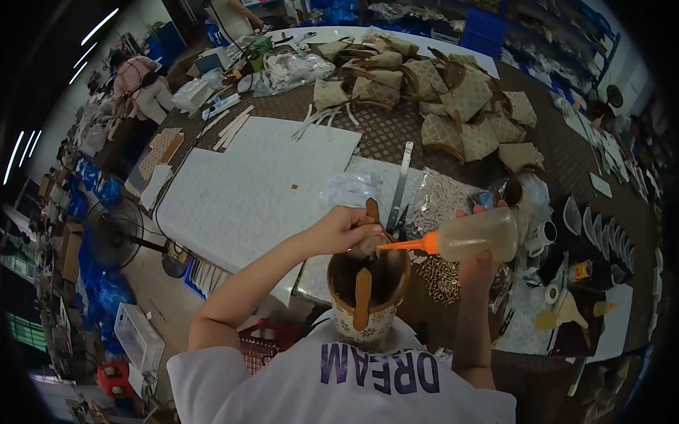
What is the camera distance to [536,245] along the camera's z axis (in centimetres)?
57.1

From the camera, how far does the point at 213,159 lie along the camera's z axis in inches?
36.72

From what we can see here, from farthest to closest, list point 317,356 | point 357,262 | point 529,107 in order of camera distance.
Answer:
point 529,107 → point 357,262 → point 317,356

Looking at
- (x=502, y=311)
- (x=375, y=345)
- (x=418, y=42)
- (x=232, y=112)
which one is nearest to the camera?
(x=375, y=345)

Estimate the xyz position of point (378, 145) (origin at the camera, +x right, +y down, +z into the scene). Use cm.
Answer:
(15.4, -26.2, 85.5)

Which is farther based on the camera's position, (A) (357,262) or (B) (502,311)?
(B) (502,311)

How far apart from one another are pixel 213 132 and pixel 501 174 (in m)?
1.417

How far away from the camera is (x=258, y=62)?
1145 millimetres

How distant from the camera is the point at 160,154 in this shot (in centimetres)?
104.8

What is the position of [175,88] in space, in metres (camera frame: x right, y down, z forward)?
(-1.931, -1.500, 1.831)

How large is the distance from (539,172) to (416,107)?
2.138ft

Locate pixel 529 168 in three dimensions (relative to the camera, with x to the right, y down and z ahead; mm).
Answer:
(817, -195, 694)

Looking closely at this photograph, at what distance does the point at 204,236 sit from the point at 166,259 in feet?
4.621

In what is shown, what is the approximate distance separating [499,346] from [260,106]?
1500 mm

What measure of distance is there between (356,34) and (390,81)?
0.821 metres

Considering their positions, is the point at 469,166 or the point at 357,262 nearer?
the point at 357,262

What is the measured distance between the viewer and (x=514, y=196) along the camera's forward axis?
2.074ft

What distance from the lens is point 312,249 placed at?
1.080ft

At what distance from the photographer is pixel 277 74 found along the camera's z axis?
1.076 meters

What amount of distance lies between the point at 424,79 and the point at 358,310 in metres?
0.946

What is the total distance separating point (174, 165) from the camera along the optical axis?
986 millimetres

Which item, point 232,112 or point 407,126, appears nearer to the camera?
point 407,126

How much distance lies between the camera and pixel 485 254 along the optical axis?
22.2 centimetres
